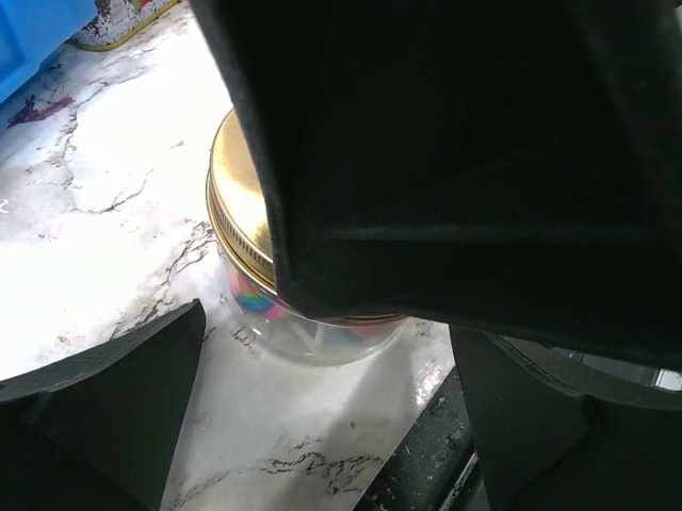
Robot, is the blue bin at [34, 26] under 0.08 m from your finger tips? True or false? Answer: false
